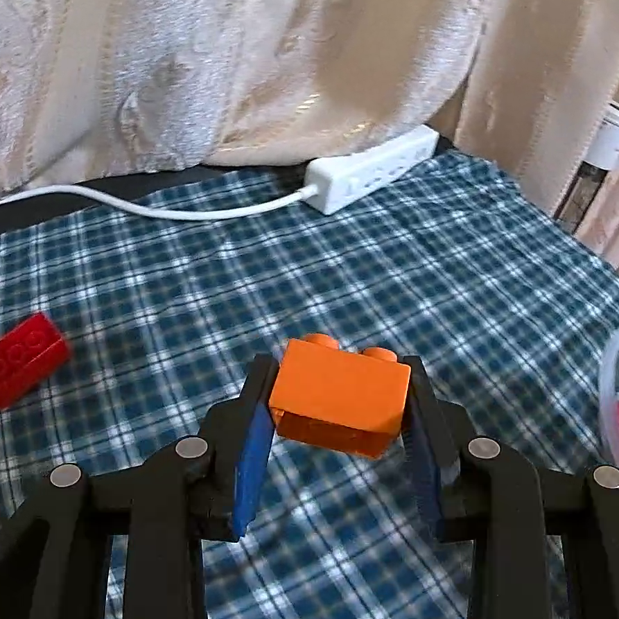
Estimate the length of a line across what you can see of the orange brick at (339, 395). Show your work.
Real size ≈ 3.1 cm
Opposite edges: (275, 380), (404, 411)
Size in pixels = √((404 - 275)² + (411 - 380)²) = 133 px
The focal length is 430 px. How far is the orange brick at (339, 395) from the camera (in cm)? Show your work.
Depth = focal length × real size / size in pixels = 430 × 3.1 / 133 = 10.0 cm
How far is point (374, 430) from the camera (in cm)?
9.2
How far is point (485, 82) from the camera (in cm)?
53.4
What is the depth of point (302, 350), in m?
0.10
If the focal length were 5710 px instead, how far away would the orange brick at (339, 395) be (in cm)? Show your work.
Depth = focal length × real size / size in pixels = 5710 × 3.1 / 133 = 133.1 cm
